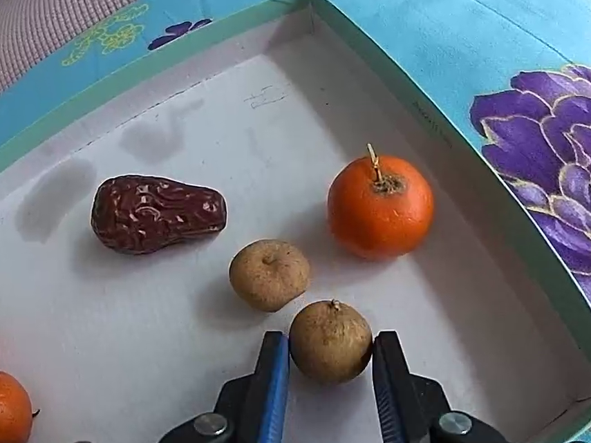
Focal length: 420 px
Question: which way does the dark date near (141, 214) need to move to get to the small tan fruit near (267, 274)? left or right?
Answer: right

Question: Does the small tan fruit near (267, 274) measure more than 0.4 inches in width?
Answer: yes

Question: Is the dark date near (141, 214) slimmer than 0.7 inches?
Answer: no

